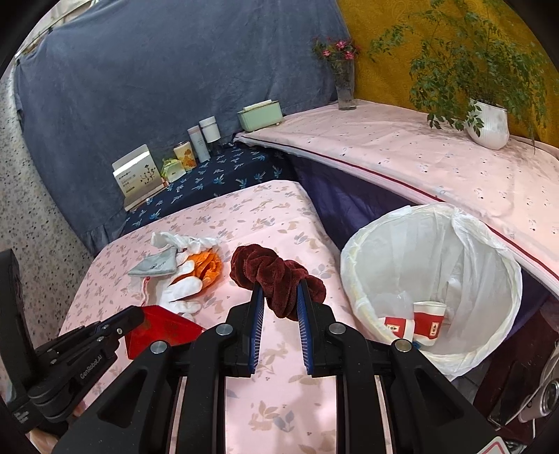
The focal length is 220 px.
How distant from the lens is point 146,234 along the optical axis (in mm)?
505

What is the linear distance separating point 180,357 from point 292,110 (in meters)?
1.260

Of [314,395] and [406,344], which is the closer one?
[406,344]

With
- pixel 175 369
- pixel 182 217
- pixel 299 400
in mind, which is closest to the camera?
pixel 175 369

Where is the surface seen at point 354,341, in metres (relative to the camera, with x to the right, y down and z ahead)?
(0.027, 0.038, 0.068)

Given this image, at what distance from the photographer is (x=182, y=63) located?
2.274 feet

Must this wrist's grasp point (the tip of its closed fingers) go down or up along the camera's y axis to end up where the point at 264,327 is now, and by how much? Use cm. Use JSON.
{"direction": "down", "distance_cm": 7.2}

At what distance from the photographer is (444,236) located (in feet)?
0.942

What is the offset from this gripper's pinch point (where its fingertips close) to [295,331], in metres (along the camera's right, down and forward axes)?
(0.015, 0.071, 0.096)

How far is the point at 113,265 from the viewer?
445 millimetres

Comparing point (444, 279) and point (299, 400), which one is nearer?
point (299, 400)

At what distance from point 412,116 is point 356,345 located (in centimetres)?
98.3

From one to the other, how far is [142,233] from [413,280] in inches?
26.99

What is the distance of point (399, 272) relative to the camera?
1.222 feet

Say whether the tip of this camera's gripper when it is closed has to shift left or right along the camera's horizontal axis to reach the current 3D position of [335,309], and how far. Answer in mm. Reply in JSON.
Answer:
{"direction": "right", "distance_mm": 60}

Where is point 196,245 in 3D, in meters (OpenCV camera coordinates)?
(-0.125, 0.016, 0.305)

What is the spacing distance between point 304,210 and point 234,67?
0.926 meters

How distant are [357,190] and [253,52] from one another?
2.860 feet

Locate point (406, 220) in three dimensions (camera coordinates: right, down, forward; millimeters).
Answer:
(202, -23, 308)

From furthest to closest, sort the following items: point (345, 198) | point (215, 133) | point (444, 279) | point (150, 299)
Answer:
point (215, 133), point (345, 198), point (444, 279), point (150, 299)

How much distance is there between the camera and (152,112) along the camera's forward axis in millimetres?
766

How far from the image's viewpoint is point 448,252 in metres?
0.291

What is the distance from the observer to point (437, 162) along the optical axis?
363mm

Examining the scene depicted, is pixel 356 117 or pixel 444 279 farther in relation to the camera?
pixel 356 117

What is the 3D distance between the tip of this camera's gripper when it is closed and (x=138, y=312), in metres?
0.147

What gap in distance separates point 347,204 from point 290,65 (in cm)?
82.6

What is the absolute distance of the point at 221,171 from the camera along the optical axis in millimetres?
798
